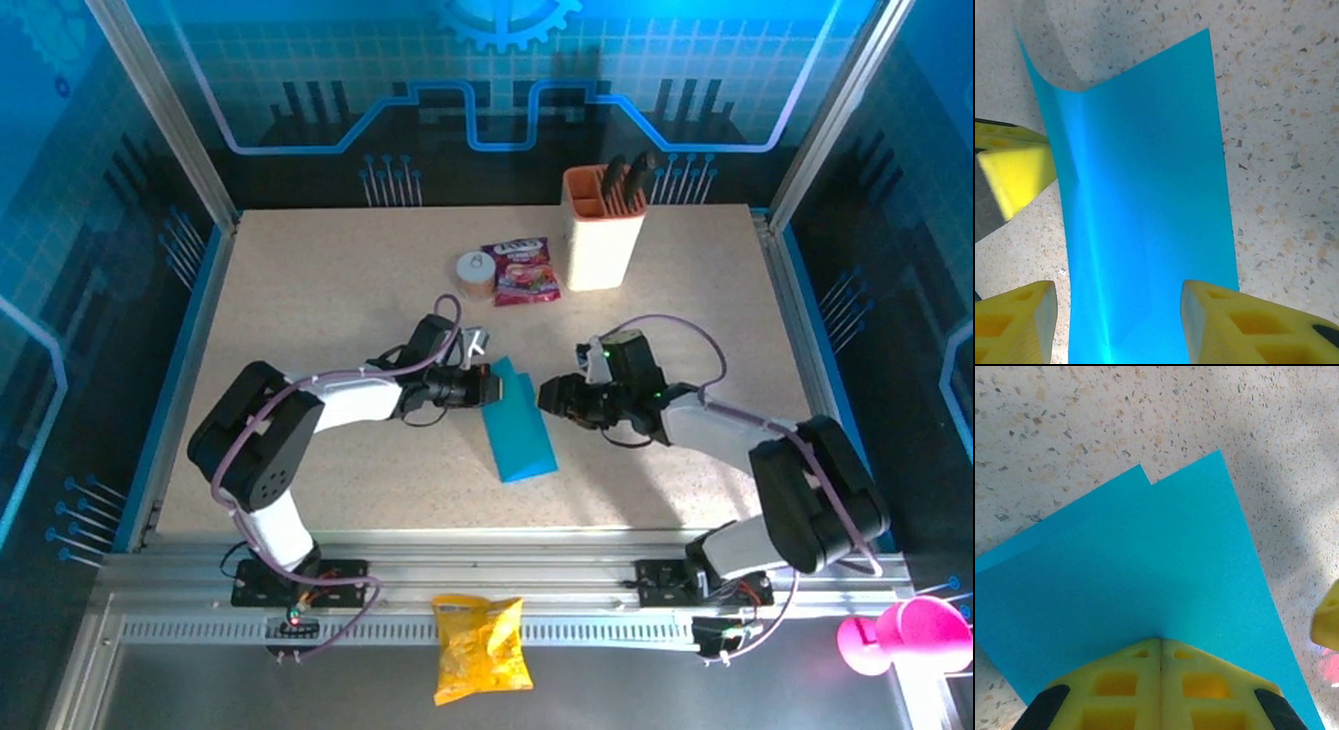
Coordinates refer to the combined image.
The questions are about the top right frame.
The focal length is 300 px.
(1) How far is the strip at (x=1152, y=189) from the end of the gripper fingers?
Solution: About 8.3 centimetres straight-line.
